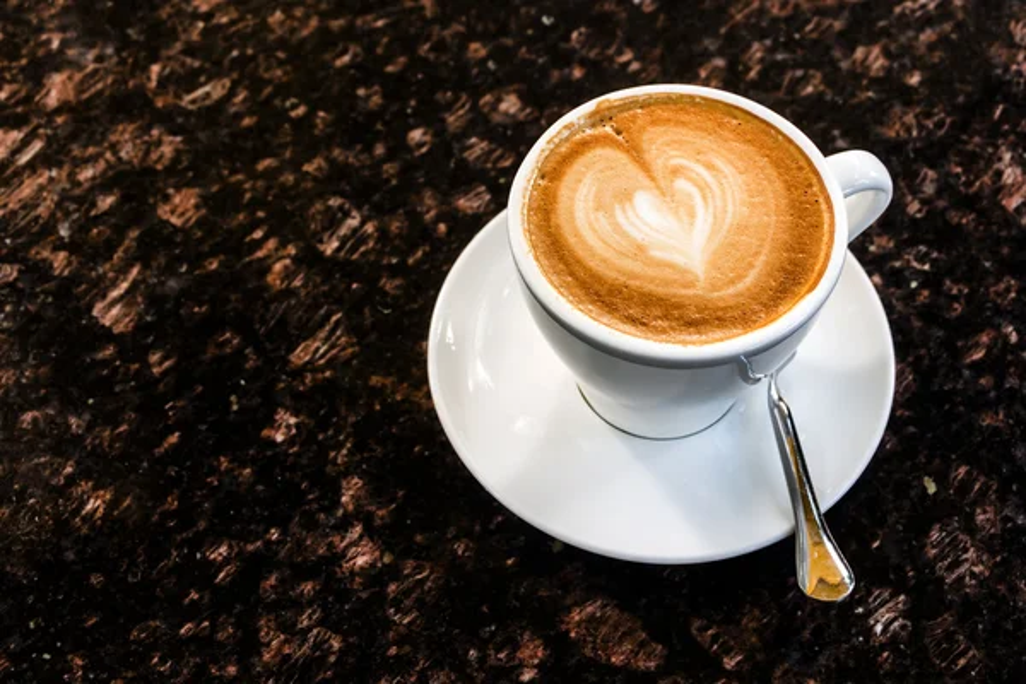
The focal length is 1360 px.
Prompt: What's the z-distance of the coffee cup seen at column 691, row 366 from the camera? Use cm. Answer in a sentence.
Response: It's roughly 37.9 centimetres from the lens.

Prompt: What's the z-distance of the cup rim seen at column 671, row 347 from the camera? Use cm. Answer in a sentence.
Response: It's roughly 37.7 centimetres from the lens.

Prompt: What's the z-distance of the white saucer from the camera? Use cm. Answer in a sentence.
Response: It's roughly 42.3 centimetres from the lens.

